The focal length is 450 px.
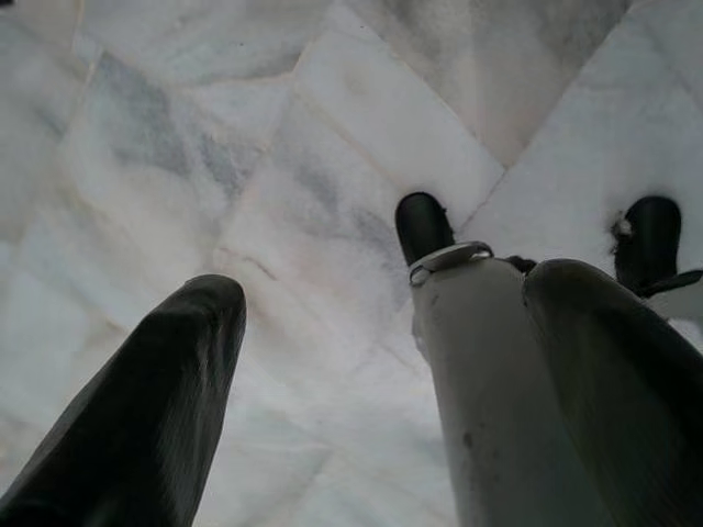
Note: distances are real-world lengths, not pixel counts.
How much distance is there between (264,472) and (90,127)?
1.889 ft

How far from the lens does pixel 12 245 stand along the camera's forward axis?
67.6 cm

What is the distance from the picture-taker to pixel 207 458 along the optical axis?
80 millimetres

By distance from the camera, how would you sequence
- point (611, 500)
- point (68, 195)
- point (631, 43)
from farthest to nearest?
point (68, 195), point (631, 43), point (611, 500)

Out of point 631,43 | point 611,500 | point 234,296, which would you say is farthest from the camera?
point 631,43

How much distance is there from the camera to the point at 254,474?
2.342 feet

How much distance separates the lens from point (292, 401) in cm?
67.8

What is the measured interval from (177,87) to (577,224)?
55.9 cm

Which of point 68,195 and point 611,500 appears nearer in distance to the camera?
point 611,500

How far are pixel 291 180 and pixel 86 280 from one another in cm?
35.6

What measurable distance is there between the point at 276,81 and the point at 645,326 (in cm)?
58.7

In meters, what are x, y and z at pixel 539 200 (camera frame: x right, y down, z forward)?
(0.240, -0.083, 0.580)

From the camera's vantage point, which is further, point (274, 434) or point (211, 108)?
point (274, 434)

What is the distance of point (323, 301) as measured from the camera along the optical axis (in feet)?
2.099

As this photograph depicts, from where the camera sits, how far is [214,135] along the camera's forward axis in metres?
0.605

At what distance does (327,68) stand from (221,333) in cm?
55.6

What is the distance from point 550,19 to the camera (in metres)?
0.538

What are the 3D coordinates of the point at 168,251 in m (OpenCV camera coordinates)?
(-0.271, -0.018, 0.649)

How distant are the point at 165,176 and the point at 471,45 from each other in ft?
1.449

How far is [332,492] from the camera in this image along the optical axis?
2.316 ft

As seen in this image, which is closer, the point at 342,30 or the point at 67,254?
the point at 342,30

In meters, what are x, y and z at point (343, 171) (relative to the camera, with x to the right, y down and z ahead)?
(-0.016, -0.123, 0.598)

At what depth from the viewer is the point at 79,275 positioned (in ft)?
2.211
